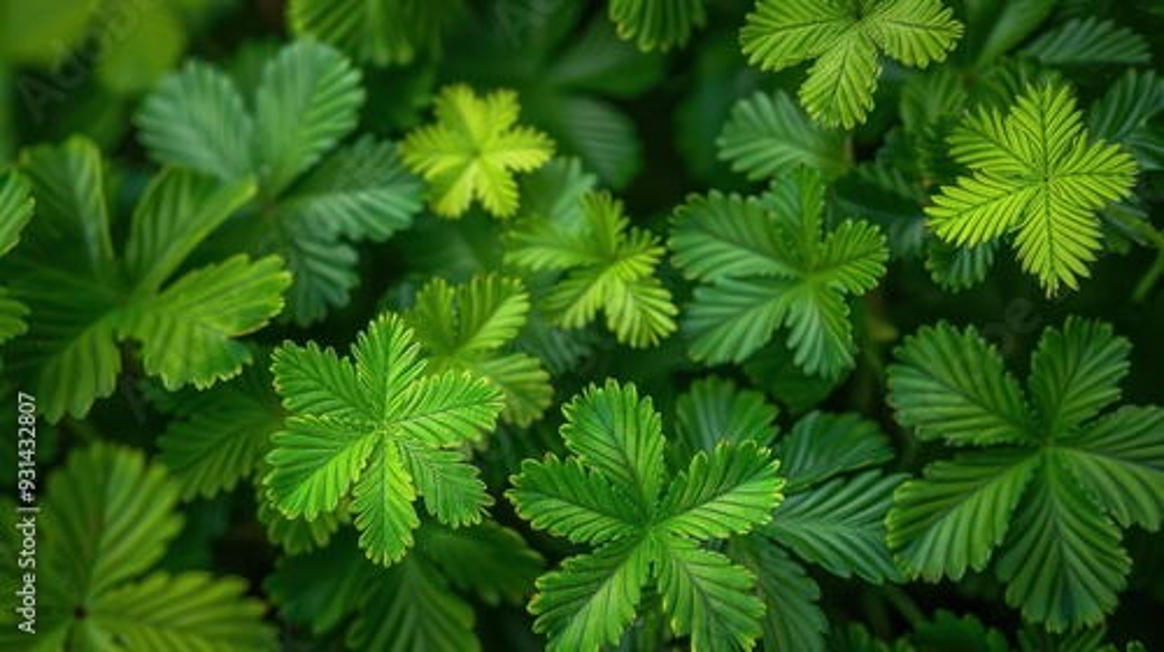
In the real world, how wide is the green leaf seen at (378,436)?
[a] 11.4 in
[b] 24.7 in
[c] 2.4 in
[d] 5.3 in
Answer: c
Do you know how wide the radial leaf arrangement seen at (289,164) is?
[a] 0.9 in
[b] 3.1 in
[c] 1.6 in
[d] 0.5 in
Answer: b
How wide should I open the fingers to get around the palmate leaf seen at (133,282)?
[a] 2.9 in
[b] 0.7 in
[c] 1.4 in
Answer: a
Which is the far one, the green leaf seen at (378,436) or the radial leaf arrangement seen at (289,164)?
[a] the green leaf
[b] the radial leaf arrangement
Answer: b
